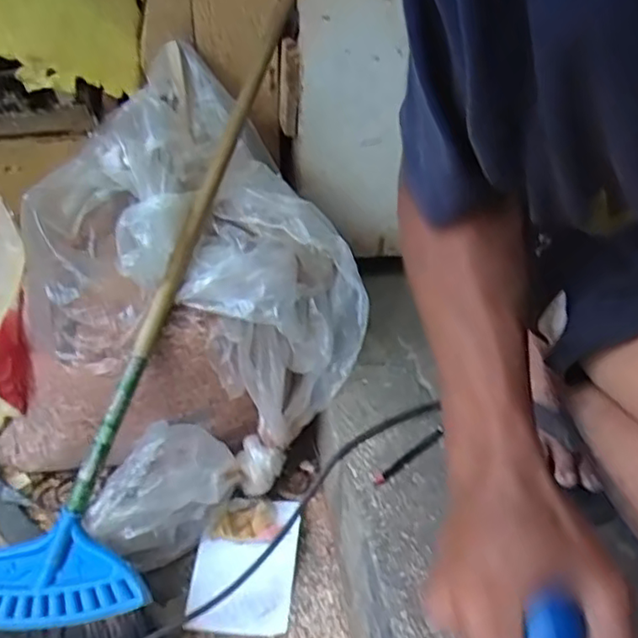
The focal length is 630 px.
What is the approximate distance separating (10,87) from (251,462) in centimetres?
52.7

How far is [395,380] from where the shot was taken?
744mm

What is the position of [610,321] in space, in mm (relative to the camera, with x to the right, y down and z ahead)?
(167, 1, 361)

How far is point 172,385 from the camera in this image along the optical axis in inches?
26.56

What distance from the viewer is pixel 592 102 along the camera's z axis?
0.23 m

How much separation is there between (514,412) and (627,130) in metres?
0.16

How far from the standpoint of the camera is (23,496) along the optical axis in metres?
0.71

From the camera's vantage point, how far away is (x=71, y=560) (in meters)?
0.59

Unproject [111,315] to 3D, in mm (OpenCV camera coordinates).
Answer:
(-216, -4, 652)

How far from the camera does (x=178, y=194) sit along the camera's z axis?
2.135 ft

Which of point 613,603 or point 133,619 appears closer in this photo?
point 613,603

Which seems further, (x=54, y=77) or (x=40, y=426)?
(x=40, y=426)

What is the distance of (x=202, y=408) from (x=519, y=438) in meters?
0.44

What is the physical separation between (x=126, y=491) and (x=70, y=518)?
57 millimetres

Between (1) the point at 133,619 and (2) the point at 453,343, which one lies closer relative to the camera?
(2) the point at 453,343

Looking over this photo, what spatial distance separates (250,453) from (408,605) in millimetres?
256

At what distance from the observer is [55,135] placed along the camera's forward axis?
2.439 feet

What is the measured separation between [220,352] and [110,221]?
0.18 metres

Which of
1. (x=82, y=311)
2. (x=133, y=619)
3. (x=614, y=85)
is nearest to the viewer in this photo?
(x=614, y=85)

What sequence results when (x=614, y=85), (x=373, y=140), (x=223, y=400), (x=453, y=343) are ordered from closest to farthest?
(x=614, y=85), (x=453, y=343), (x=223, y=400), (x=373, y=140)

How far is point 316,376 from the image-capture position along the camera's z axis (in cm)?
71.8

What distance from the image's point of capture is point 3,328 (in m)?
0.70

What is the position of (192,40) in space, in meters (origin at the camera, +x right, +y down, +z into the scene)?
(-0.147, -0.323, 0.724)
